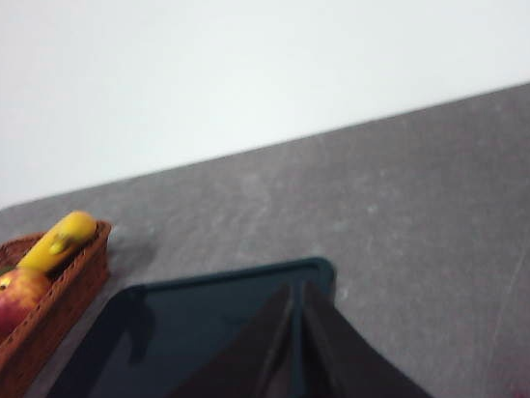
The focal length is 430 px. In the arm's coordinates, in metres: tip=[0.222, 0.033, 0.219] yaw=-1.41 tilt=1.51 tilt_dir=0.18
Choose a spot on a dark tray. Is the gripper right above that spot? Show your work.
Dark tray: pixel (156, 332)
Going straight down, the gripper lands: below the image
Error right in the image ≈ -0.212 m
Error up in the image ≈ 0.242 m
Image right, in the arm's axes = (cos(yaw), sin(yaw)) = (cos(-1.41), sin(-1.41)) = (0.160, -0.987)
Image up, in the arm's axes = (-sin(yaw), cos(yaw)) = (0.987, 0.160)
Move = error right × image right + error up × image up = -0.212 × (0.160, -0.987) + 0.242 × (0.987, 0.160) = (0.205, 0.248) m
Target = tip + move = (0.222, 0.033) + (0.205, 0.248) = (0.427, 0.281) m
Length of the move = √(0.205² + 0.248²) = 0.322 m
Lined up (within 0.02 m)? 0.322 ≥ 0.02, so no
